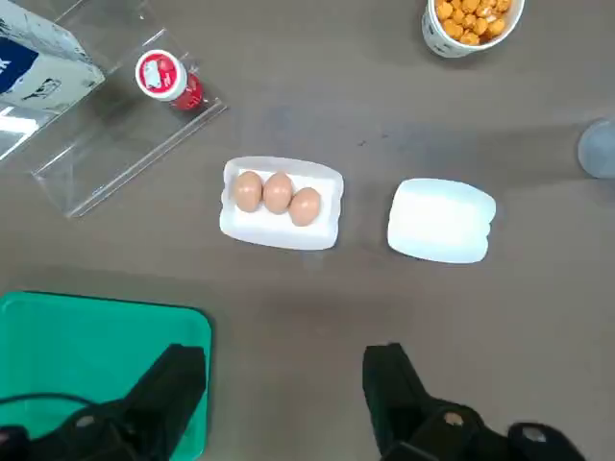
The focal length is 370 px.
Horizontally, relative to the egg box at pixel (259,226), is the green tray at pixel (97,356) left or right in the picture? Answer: Left
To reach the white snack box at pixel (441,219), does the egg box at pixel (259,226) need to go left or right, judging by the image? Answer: Right
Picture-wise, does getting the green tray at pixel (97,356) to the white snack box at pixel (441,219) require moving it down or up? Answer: Up
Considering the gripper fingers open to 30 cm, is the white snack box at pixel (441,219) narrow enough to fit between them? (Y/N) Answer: Y
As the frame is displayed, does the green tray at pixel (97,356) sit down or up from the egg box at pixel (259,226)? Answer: Down
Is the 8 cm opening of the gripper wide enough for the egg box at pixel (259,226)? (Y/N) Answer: N
